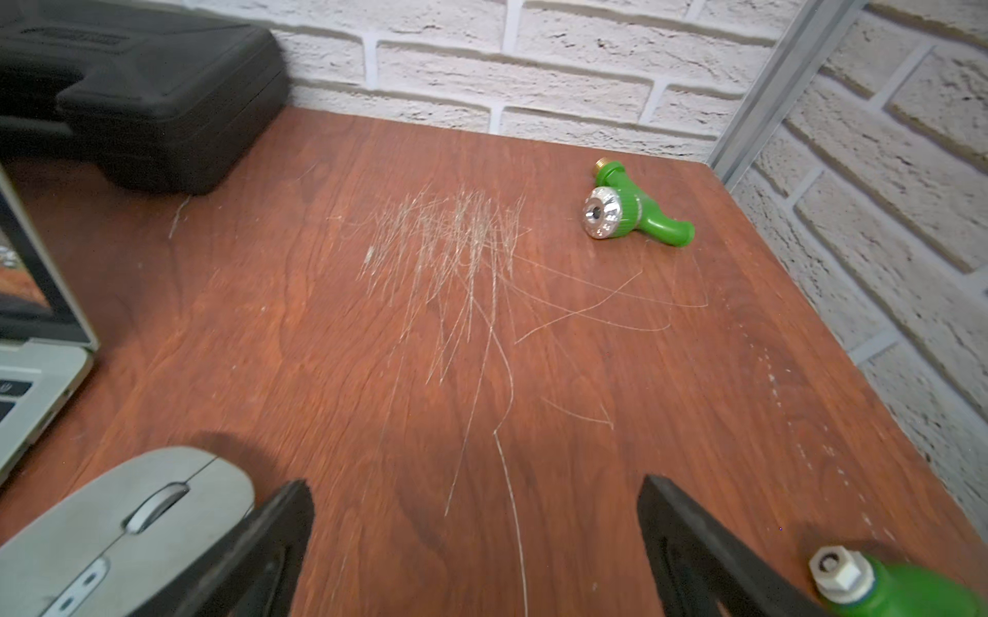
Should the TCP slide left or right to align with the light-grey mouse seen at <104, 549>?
Left, no doubt.
